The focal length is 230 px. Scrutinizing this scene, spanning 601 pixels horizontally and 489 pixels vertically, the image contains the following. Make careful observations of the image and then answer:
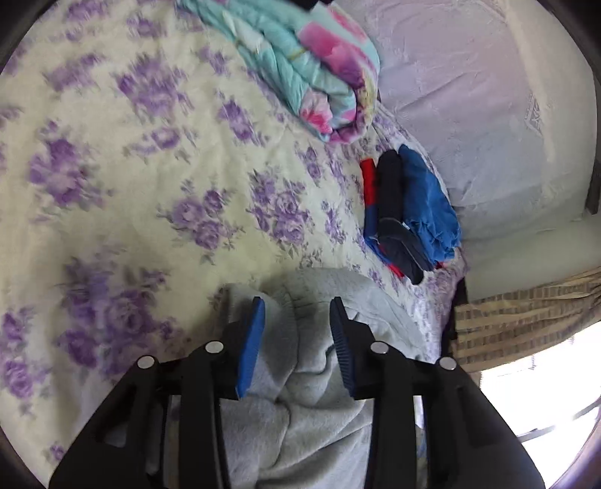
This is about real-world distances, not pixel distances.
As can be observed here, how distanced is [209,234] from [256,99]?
6.34 inches

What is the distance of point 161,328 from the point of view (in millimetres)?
108

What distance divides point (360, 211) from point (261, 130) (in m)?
0.232

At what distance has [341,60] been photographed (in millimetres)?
210

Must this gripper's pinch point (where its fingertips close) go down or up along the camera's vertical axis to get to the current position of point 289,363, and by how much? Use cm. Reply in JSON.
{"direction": "down", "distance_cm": 3.7}

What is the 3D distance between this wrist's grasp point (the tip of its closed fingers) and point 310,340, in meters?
0.029

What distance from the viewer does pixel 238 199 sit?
17.0 cm

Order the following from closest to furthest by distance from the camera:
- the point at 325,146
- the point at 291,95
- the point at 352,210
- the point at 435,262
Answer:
the point at 291,95 < the point at 325,146 < the point at 352,210 < the point at 435,262

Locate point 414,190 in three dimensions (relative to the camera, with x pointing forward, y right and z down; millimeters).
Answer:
(359, 205, -100)

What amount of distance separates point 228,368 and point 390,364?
56mm

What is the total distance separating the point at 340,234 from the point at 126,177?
0.247 meters

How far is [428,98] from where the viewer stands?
1.656 feet

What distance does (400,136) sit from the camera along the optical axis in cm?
57.7

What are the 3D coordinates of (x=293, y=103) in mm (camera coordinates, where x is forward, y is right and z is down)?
(245, -4, -177)

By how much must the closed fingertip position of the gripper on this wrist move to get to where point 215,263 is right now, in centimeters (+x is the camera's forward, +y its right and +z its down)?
(1.5, -5.4, -2.5)

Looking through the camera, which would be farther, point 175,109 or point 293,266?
point 293,266

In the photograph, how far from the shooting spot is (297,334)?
14.4 centimetres

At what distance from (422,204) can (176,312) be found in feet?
1.236

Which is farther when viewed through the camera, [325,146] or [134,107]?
[325,146]

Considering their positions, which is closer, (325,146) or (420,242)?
(325,146)

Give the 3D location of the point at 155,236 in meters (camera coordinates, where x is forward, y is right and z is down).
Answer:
(0.117, -0.083, -0.007)

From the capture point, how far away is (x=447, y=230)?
0.398 metres

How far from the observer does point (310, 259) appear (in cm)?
21.9

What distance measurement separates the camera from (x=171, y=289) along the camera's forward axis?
11.9 cm

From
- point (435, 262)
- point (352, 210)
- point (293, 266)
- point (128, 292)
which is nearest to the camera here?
point (128, 292)

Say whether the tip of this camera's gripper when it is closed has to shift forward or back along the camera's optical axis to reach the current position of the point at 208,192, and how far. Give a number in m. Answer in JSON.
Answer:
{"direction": "forward", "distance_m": 0.021}

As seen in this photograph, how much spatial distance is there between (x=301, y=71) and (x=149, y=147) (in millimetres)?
210
